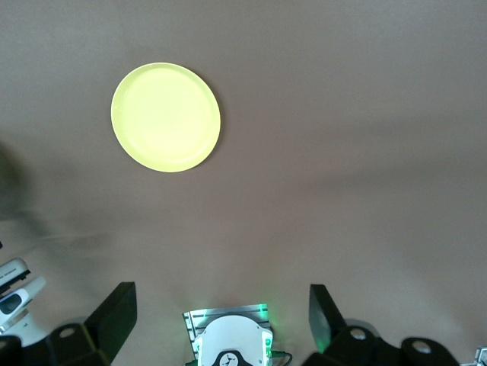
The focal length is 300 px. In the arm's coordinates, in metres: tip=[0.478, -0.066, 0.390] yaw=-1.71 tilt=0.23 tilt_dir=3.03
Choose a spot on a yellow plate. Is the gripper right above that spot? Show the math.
Yellow plate: at (165, 116)
Spot straight below the gripper: (235, 142)
Offset right in the image ~ -0.121 m
Offset up in the image ~ 0.050 m
Image right, in the arm's axes = (cos(yaw), sin(yaw)) = (cos(-1.71), sin(-1.71)) = (-0.139, -0.990)
Image up, in the arm's axes = (-sin(yaw), cos(yaw)) = (0.990, -0.139)
Move = offset right * image right + offset up * image up = -0.121 * (-0.139, -0.990) + 0.050 * (0.990, -0.139) = (0.066, 0.113) m
Goal = tip + move = (0.478, -0.066) + (0.066, 0.113) = (0.544, 0.047) m
Length of the move = sqrt(0.066**2 + 0.113**2) = 0.131 m
Lined up (within 0.02 m)? 0.131 >= 0.02, so no
